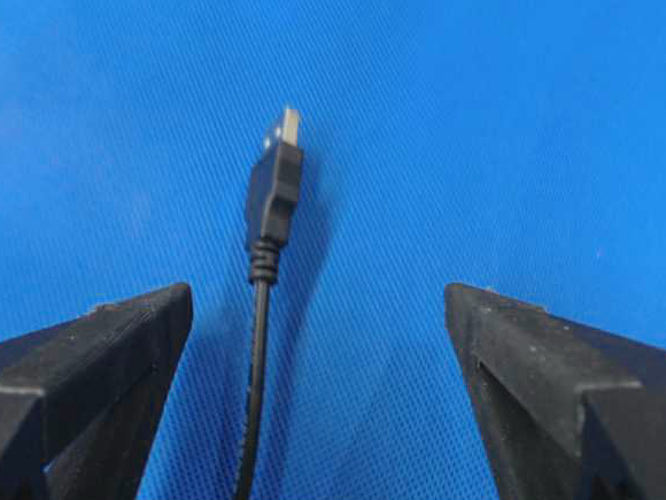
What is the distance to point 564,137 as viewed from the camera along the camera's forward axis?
194 mm

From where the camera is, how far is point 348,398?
0.529ft

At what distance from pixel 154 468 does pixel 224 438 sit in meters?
0.015

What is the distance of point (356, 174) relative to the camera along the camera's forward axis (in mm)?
185

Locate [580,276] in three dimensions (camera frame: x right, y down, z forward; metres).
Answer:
(0.059, 0.006, 0.177)

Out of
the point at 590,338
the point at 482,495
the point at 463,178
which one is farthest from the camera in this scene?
the point at 463,178

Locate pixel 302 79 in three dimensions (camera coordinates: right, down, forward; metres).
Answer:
(-0.008, -0.044, 0.196)

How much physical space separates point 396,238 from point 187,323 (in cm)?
5.5

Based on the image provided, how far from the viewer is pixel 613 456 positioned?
0.084 metres

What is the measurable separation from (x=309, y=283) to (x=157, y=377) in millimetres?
49

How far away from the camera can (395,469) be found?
15.5 cm

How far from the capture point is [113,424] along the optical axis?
0.123 m

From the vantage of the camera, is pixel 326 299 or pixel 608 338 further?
pixel 326 299

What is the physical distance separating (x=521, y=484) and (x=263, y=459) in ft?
0.189

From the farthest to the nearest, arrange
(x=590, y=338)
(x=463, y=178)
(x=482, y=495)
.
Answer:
(x=463, y=178), (x=482, y=495), (x=590, y=338)

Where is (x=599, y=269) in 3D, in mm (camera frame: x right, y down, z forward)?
(64, 5, 178)

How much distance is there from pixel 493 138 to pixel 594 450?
116mm

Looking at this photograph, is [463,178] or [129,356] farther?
[463,178]

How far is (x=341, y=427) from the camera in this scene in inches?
6.23

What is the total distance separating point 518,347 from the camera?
0.114 metres

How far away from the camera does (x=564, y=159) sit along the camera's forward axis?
7.52 inches

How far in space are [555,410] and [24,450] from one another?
0.067 m
